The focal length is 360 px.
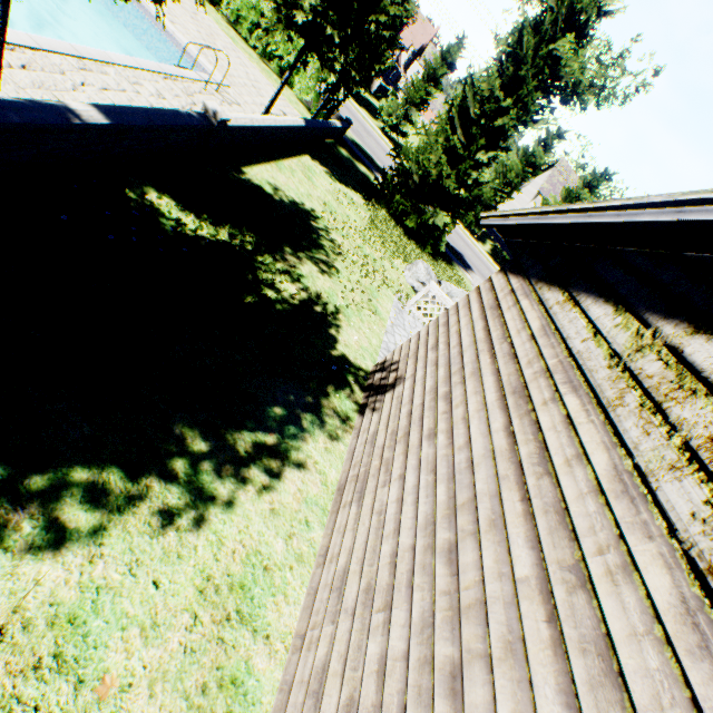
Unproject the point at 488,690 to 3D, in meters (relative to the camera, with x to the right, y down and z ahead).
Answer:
(0.77, 1.94, 2.07)

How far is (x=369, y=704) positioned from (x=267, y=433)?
120 inches

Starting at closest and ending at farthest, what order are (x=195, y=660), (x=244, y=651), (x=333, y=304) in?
(x=195, y=660) → (x=244, y=651) → (x=333, y=304)

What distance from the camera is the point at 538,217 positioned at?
5000 millimetres

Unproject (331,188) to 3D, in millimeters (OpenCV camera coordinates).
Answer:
(-916, -6129, 13031)

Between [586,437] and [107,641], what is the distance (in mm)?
4001

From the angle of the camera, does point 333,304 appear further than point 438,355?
Yes

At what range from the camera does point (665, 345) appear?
2734 millimetres

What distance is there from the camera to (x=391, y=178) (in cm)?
1541

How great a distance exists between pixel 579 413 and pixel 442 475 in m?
1.41

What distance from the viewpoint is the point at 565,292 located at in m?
4.22

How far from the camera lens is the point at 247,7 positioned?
15.5m

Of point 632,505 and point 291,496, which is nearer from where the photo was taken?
point 632,505

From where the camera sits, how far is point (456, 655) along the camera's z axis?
2.34 meters

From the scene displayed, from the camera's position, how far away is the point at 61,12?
1002 cm

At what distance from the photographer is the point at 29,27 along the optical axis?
8.91 metres

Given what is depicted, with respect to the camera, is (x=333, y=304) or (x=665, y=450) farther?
(x=333, y=304)

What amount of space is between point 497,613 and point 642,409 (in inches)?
67.7

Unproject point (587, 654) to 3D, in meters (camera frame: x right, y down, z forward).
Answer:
(1.20, 1.55, 1.85)

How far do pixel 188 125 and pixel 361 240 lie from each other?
6413mm

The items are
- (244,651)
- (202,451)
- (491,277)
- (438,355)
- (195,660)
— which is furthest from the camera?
(491,277)

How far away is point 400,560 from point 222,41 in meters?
18.6

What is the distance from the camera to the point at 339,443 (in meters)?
5.77
